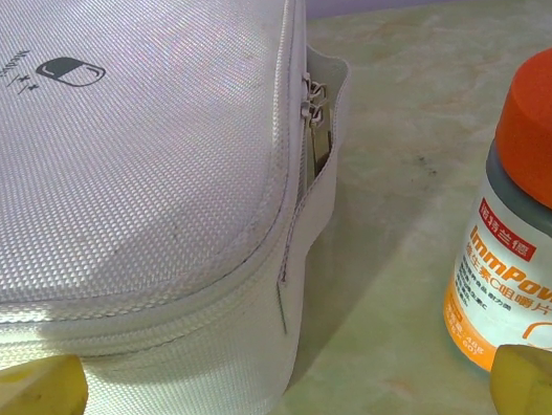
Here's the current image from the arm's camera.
### How far away from the viewer does the white zipped case @ (120, 148) sit? Reply in plain English.
The depth of the white zipped case @ (120, 148) is 127 millimeters.

### Of the two, the point at (78, 276) and the point at (294, 358), which is closest to the camera? Reply in plain English.
In the depth comparison of the point at (78, 276) and the point at (294, 358), the closer one is the point at (78, 276).

### Compute the depth of the orange-capped bottle @ (544, 222) in camera coordinates. Reply in plain English.
The estimated depth of the orange-capped bottle @ (544, 222) from the camera is 99 millimeters.

### Are the camera and the point at (97, 263) more than 69 millimeters apart? (yes/no)
yes

### Which is closer to the camera if you compare the point at (232, 296) and the point at (493, 312)? Reply in plain English.
Weighing the point at (232, 296) against the point at (493, 312) for camera distance, the nearer is the point at (232, 296).

### Based on this photo, what's the distance between the white zipped case @ (120, 148) and the orange-capped bottle @ (544, 222)? Reply in plain English.
The real-world distance between the white zipped case @ (120, 148) and the orange-capped bottle @ (544, 222) is approximately 120 millimeters.

### The point at (422, 399) — depth? Reply in plain English.
The camera's distance to the point at (422, 399) comes out to 151 millimeters.

